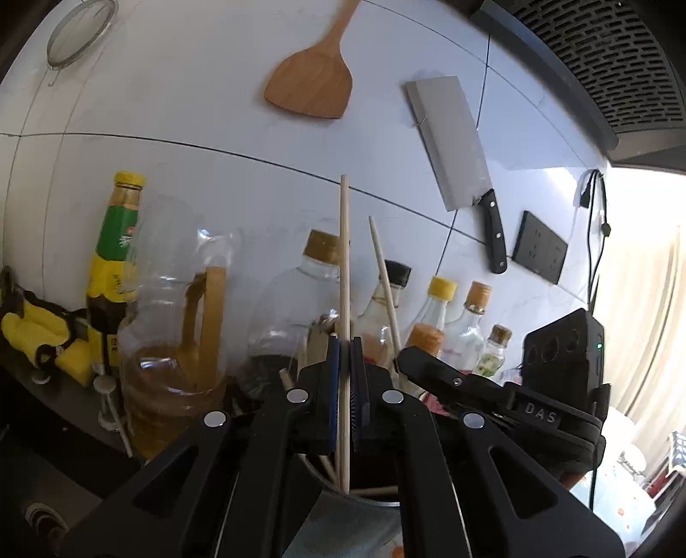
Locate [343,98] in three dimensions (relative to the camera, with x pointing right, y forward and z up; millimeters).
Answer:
(1, 253, 207)

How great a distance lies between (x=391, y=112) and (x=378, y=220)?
0.457 ft

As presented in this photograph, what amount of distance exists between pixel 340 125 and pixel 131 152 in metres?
0.262

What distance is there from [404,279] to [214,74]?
0.333 meters

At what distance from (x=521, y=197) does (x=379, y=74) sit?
0.288m

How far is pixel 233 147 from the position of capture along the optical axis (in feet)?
0.820

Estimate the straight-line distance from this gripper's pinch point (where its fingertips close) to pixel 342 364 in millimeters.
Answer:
12

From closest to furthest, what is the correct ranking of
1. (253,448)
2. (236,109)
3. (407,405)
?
(253,448) < (407,405) < (236,109)

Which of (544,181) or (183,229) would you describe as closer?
(183,229)

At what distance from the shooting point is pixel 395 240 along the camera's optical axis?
316mm

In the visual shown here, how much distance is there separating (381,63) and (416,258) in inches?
10.40

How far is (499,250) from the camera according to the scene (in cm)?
33.5

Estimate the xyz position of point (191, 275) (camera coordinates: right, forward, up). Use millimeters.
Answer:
(-111, 173, 3)

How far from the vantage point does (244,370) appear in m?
0.226

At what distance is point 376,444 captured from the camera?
0.065 m

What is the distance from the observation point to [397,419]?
0.070m

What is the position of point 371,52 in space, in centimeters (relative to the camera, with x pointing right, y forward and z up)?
(3.8, 24.6, 29.2)

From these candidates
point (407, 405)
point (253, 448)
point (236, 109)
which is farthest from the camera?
point (236, 109)

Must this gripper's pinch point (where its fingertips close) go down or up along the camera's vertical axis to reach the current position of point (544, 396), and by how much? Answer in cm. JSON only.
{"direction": "down", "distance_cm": 2.8}

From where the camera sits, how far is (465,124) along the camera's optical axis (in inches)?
10.99

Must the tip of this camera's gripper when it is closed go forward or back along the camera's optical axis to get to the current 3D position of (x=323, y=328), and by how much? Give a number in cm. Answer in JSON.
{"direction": "forward", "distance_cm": 6.1}

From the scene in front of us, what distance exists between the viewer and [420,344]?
0.236m

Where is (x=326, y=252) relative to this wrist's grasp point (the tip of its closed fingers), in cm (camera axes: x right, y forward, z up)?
(-1.2, 7.2, 5.5)

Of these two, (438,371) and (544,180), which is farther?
(544,180)

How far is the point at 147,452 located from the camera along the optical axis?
6.60 inches

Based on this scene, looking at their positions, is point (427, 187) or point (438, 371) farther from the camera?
point (427, 187)

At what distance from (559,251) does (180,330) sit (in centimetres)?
60.7
